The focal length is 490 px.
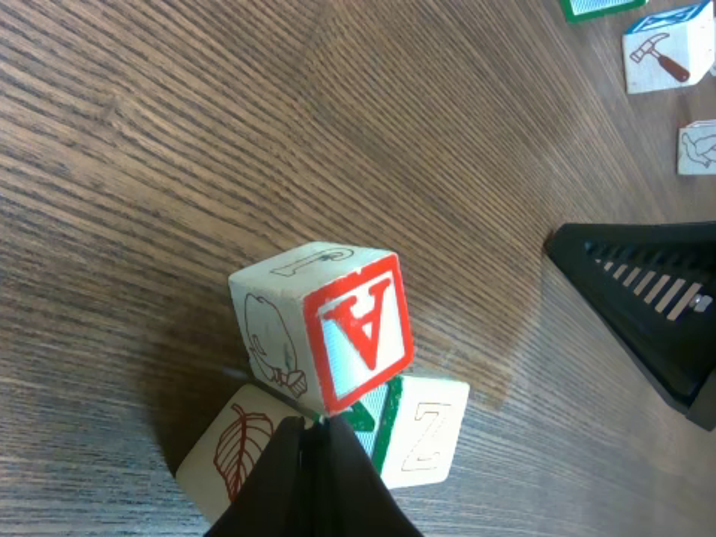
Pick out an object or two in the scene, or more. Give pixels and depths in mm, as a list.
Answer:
- leaf cube (231,455): 106 mm

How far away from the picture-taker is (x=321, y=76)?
0.421 feet

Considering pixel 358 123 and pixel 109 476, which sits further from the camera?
pixel 358 123

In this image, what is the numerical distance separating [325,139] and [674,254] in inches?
5.69

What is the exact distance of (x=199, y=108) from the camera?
10.6 cm

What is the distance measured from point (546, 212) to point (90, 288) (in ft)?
0.624

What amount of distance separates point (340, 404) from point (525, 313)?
0.140 m

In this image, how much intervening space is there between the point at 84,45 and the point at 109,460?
0.284ft

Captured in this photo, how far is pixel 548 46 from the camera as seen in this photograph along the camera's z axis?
20.5 cm

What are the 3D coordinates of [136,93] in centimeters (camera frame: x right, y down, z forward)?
(-4.6, -3.6, 9.7)

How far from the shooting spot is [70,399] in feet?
0.311

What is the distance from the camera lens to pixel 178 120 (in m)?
0.103

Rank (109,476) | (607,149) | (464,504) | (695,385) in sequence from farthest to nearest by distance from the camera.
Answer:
1. (607,149)
2. (464,504)
3. (695,385)
4. (109,476)

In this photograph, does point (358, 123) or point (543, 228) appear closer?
point (358, 123)

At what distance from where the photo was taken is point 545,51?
204 mm

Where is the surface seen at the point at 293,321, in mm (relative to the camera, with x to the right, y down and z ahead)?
(-14, 11, 99)

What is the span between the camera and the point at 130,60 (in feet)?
0.312

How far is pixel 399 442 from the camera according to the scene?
12.2cm
